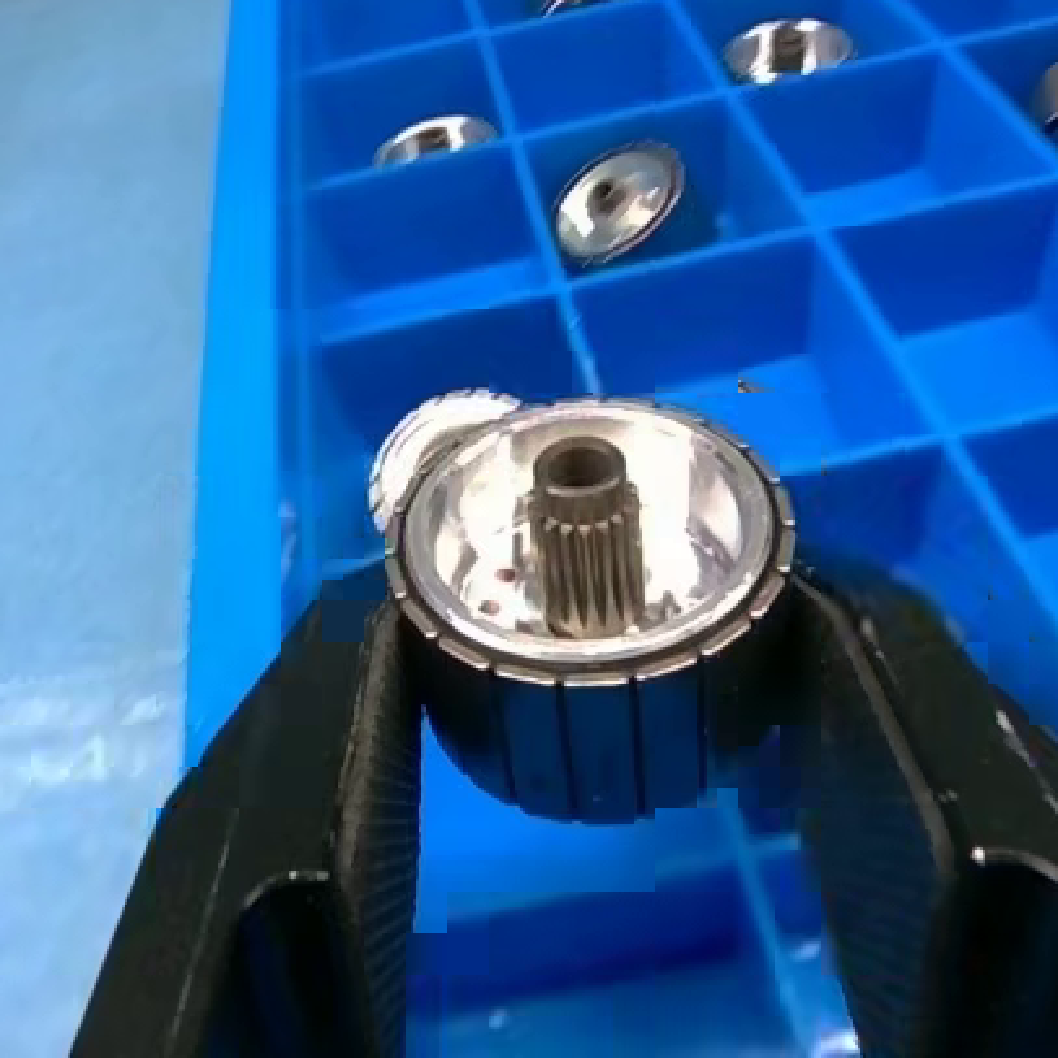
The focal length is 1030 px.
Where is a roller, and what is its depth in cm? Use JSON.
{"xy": [591, 593], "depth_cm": 8.8}
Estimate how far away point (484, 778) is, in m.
0.096
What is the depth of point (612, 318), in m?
0.203
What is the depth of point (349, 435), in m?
0.206
